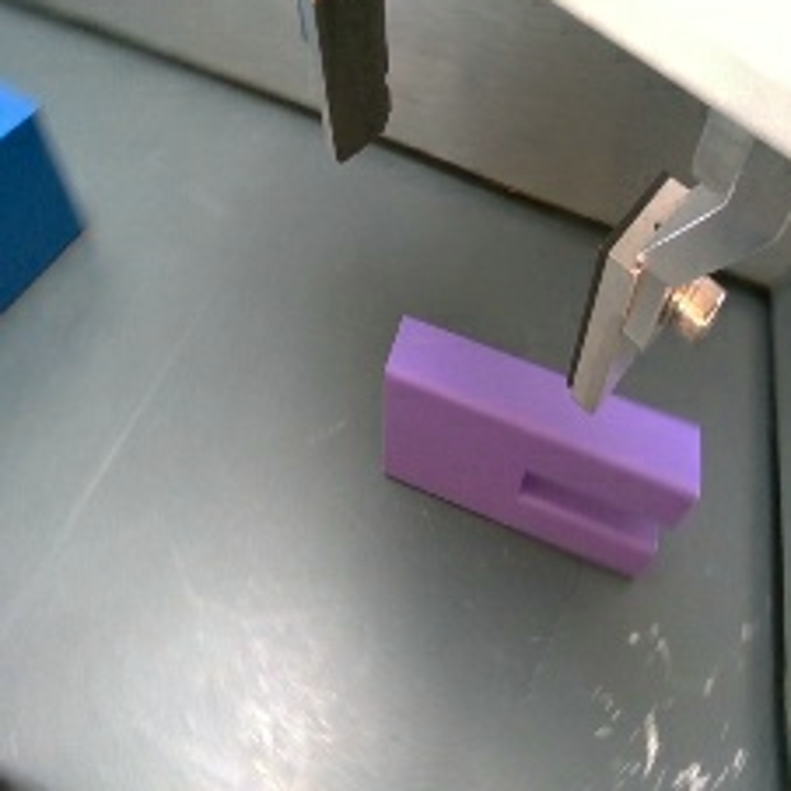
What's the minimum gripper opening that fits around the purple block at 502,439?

The purple block at 502,439: about 0.052 m.

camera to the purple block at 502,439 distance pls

Maybe 0.174 m.

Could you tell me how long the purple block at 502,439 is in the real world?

Best guess, 0.098 m.

